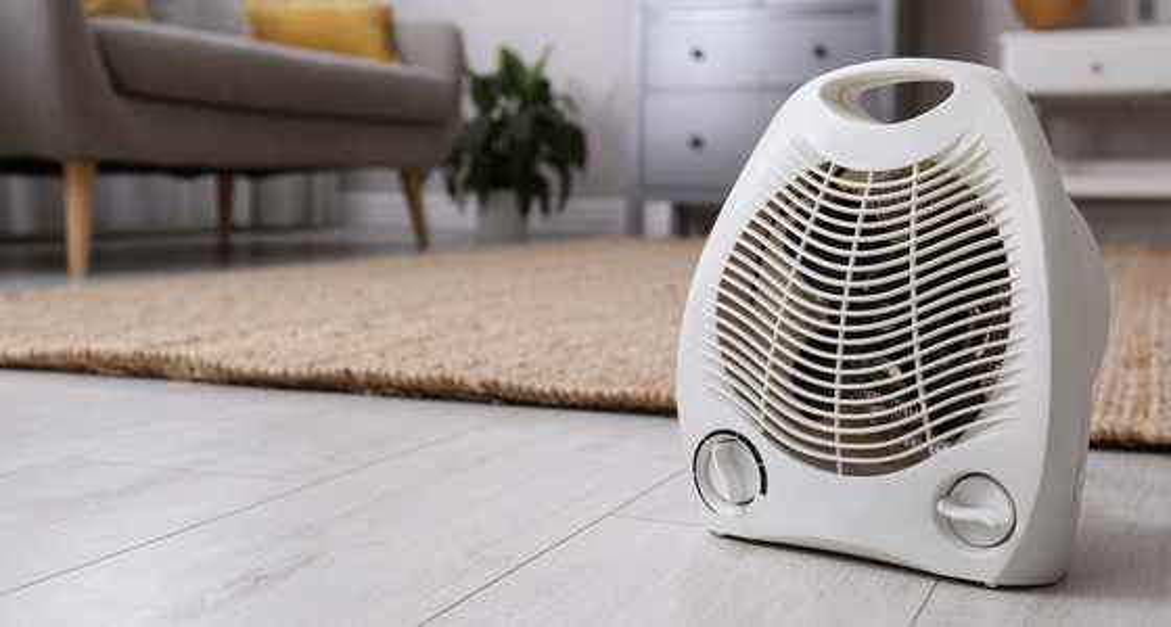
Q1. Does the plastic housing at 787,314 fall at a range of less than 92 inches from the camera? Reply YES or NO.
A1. YES.

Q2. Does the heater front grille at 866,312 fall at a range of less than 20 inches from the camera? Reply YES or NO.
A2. NO.

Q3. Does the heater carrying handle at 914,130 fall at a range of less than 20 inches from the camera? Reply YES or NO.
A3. NO.

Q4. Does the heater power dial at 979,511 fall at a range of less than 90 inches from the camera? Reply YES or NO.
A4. YES.

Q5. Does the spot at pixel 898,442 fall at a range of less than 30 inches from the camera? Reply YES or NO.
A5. NO.

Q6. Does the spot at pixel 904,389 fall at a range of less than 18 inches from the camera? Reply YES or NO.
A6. NO.

